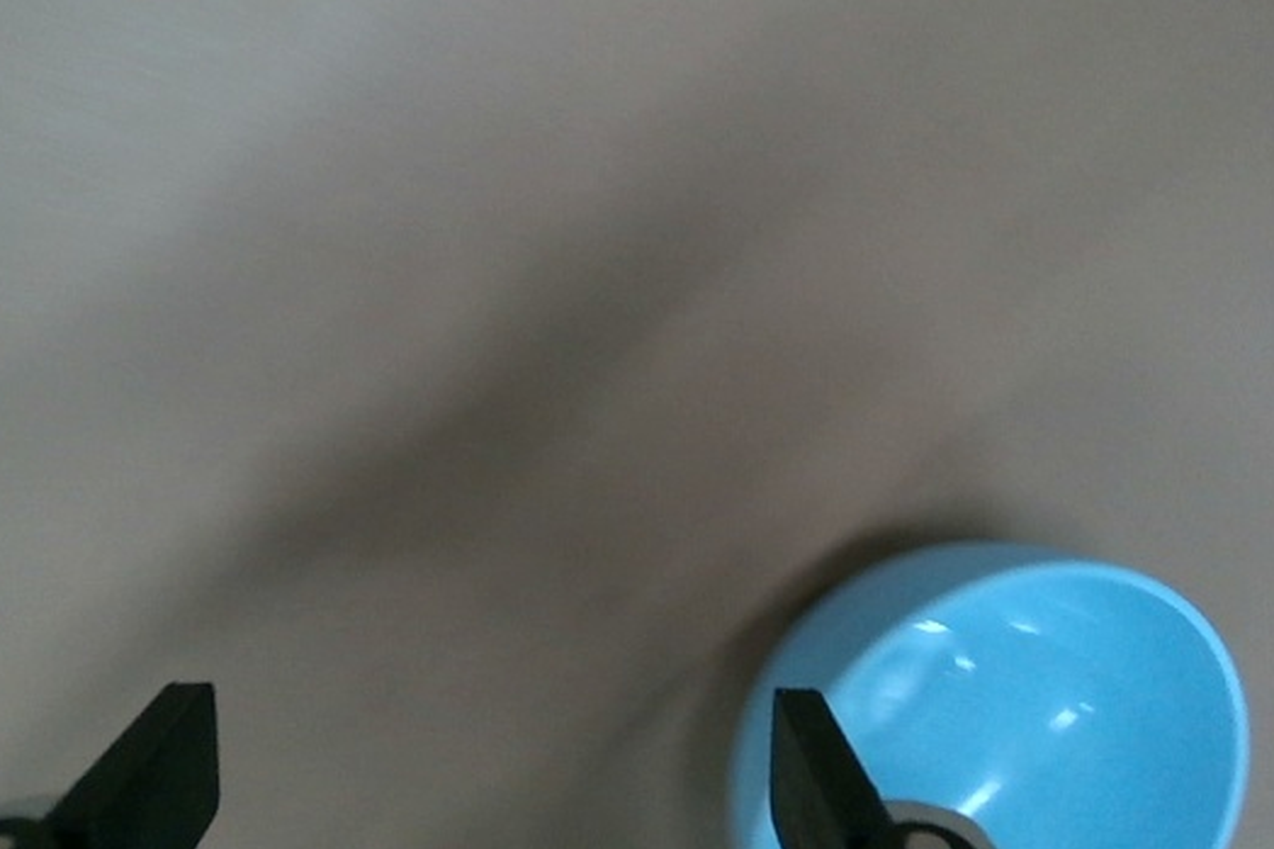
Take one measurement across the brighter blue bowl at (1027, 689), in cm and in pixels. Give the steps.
True span ≈ 13.0 cm
Opposite edges: (737, 745), (1240, 698)
Span in pixels = √((1240 - 737)² + (745 - 698)²) = 505 px
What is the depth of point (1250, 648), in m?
0.314
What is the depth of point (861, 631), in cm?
23.5
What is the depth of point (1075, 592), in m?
0.258
